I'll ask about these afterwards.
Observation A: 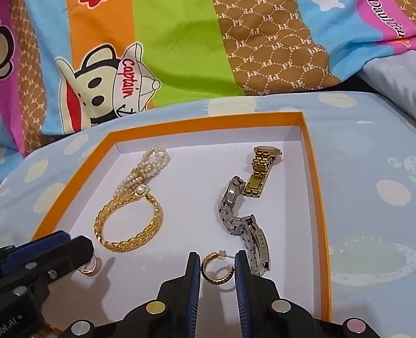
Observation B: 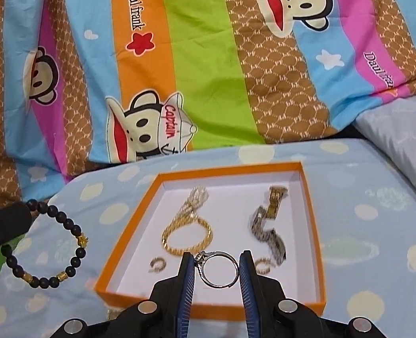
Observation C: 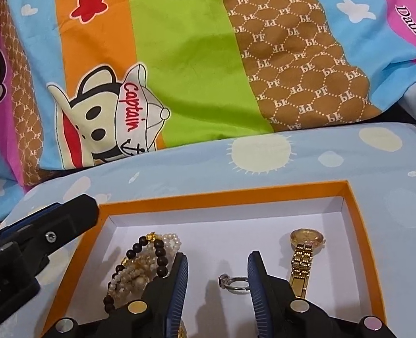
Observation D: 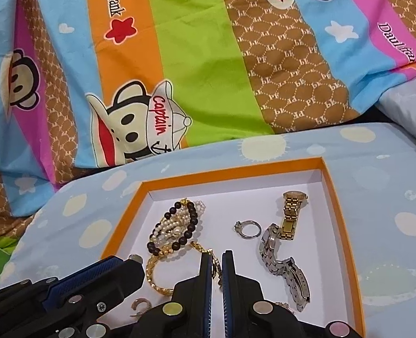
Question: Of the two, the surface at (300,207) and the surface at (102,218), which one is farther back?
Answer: the surface at (102,218)

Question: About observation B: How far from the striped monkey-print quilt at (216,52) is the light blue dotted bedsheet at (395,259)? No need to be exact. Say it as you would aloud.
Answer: twenty inches

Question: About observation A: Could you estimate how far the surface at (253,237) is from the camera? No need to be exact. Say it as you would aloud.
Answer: six inches

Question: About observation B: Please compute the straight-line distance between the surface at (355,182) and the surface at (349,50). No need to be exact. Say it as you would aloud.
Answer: fifteen inches

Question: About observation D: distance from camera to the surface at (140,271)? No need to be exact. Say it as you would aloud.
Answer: five inches

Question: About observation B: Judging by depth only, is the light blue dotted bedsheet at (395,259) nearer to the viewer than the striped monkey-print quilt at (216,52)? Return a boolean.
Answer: true

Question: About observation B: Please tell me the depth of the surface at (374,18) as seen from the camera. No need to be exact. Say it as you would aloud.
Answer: eighteen inches

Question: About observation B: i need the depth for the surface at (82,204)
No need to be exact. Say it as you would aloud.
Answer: sixteen inches

